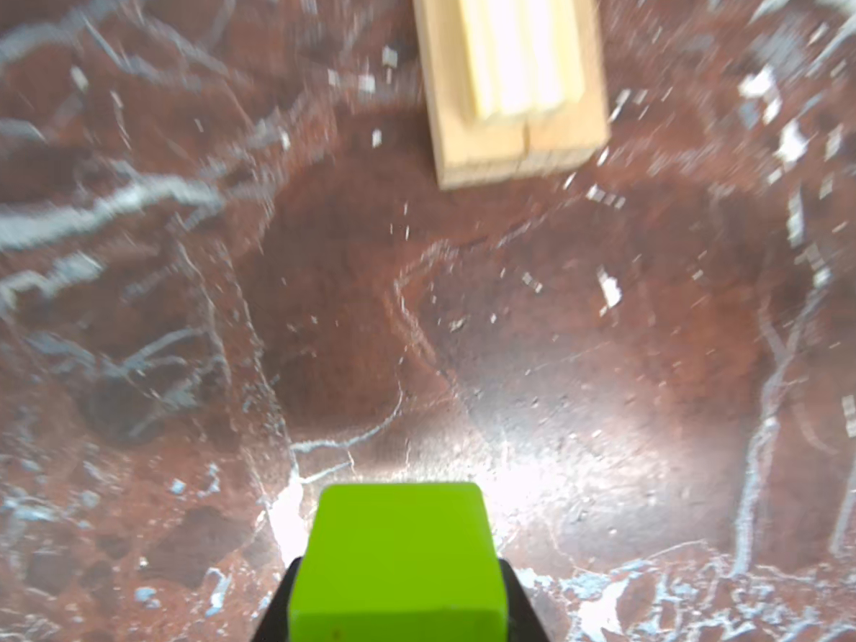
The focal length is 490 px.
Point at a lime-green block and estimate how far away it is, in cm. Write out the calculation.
Location: (399, 602)
Opposite edges: (289, 615), (506, 615)
Size in pixels = 506 - 289 = 217 px
Real size: about 3.0 cm
Depth = focal length * real size / size in pixels = 490 * 3.0 / 217 = 6.8 cm
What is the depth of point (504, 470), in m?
0.178
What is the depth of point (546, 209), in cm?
17.3
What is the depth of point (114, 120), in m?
0.161
